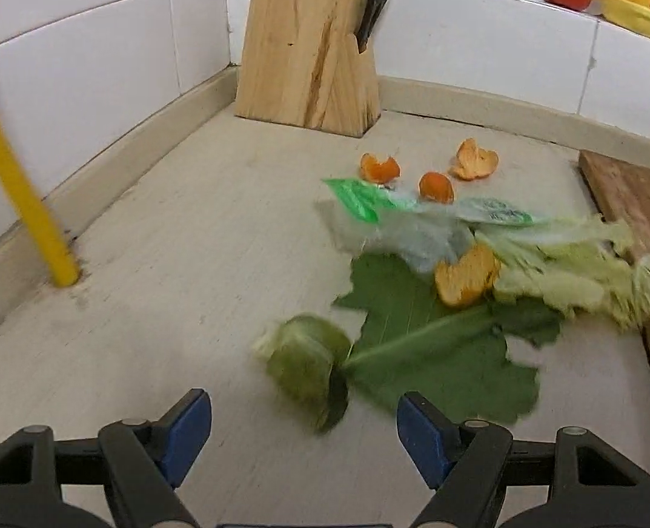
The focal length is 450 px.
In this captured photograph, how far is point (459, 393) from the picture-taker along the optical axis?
0.737 ft

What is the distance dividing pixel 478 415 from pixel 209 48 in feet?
1.596

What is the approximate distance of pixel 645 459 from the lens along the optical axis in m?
0.186

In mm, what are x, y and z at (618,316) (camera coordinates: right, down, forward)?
(201, 32, 260)

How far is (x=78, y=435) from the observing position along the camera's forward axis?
19.6 cm

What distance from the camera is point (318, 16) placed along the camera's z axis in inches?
15.51

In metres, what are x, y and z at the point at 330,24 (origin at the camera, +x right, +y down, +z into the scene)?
(0.008, -0.232, 0.395)

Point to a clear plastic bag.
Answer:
[397, 226]

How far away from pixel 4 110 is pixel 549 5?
1.775ft

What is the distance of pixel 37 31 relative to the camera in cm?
24.7

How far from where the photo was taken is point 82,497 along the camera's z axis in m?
0.167

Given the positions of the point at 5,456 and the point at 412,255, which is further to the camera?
the point at 412,255

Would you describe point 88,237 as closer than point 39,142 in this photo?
No

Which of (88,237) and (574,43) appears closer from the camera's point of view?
(88,237)

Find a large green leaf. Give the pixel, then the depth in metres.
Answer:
(440, 353), 0.244 metres

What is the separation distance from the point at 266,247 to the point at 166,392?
0.427 feet

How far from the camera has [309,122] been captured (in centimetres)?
47.2

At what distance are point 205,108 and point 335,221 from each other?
0.255 metres

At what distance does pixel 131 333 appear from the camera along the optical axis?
0.252m

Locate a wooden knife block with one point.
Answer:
(306, 38)

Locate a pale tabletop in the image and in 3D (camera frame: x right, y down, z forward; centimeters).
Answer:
(155, 298), at (-10.8, 2.1, 27.5)
